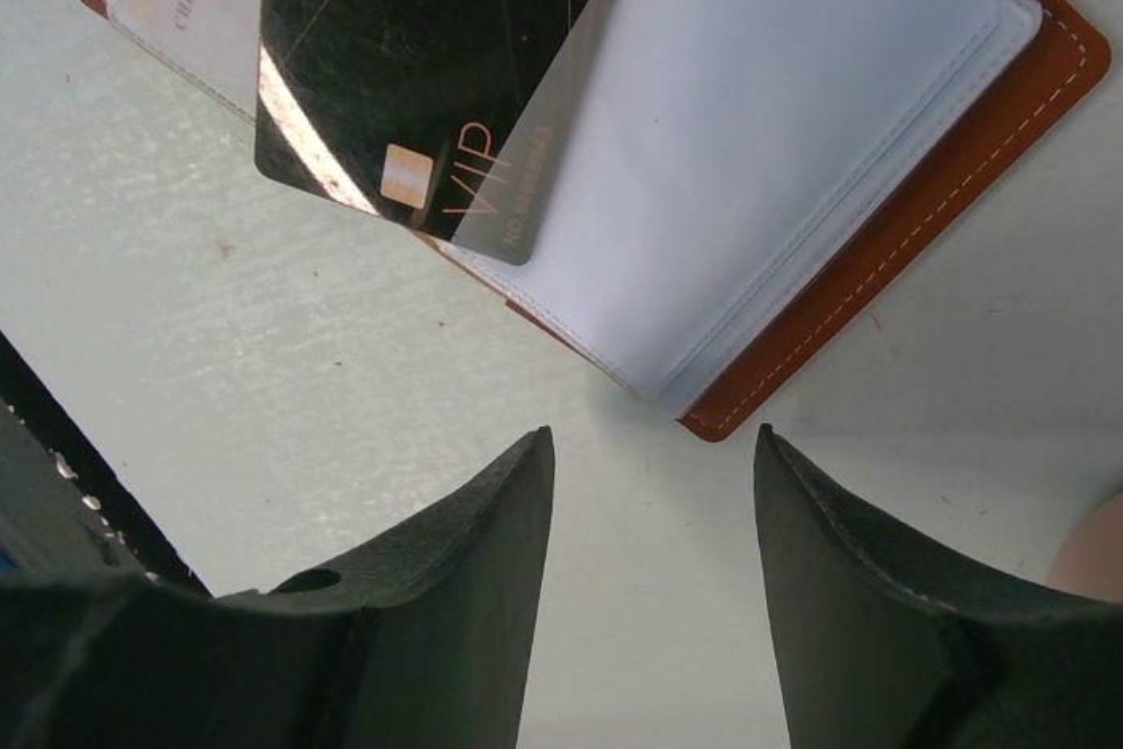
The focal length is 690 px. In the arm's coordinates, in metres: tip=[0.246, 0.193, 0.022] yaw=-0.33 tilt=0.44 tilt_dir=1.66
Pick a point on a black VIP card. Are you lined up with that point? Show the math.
Black VIP card: pixel (401, 63)
Spot straight below the gripper: (662, 413)
Offset right in the image ≈ -0.044 m
Offset up in the image ≈ 0.076 m
Image right, in the arm's axes = (cos(yaw), sin(yaw)) = (cos(-0.33), sin(-0.33)) = (0.946, -0.324)
Image up, in the arm's axes = (-sin(yaw), cos(yaw)) = (0.324, 0.946)
Move = offset right × image right + offset up × image up = -0.044 × (0.946, -0.324) + 0.076 × (0.324, 0.946) = (-0.017, 0.086) m
New position = tip + move = (0.246, 0.193) + (-0.017, 0.086) = (0.229, 0.279) m
Length of the move = √((-0.017)² + 0.086²) = 0.088 m
Lined up (within 0.02 m)? 0.088 ≥ 0.02, so no
